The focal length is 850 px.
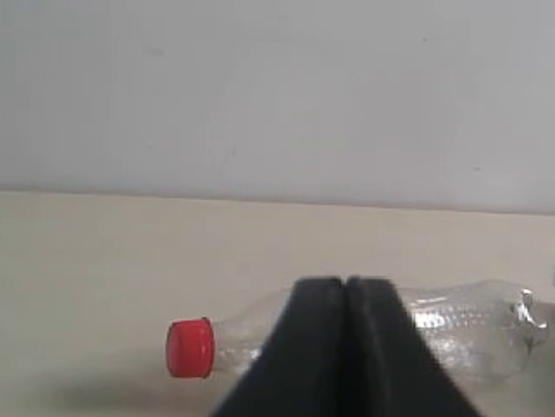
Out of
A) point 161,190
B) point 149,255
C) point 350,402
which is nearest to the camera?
point 350,402

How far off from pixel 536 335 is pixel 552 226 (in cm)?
28.5

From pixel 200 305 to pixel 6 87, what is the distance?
23.7cm

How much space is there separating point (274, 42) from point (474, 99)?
0.654 feet

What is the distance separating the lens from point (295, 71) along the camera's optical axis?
0.712m

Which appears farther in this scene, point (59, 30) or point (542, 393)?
point (59, 30)

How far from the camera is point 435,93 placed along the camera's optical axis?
75.1 cm

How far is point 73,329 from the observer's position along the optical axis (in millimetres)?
548

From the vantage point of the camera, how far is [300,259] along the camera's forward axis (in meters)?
0.682

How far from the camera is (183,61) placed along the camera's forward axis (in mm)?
688

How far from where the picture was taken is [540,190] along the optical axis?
0.832 meters

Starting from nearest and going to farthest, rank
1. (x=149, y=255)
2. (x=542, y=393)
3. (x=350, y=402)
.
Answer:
(x=350, y=402) → (x=542, y=393) → (x=149, y=255)

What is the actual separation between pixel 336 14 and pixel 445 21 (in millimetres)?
99

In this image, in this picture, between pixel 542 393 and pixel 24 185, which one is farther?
pixel 24 185

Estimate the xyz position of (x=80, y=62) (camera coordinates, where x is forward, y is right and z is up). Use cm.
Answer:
(67.2, -15.4, 11.5)

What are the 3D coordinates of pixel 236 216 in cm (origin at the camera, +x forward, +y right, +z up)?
(73.4, -3.4, -0.6)

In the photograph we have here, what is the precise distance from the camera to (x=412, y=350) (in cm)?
9.6

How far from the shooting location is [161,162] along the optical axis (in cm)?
73.0

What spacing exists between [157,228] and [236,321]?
0.170m

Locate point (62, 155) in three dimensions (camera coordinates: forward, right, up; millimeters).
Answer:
(709, -174, 44)

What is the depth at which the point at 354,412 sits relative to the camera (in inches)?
3.91

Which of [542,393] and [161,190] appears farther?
[161,190]

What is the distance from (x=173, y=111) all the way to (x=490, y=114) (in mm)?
292
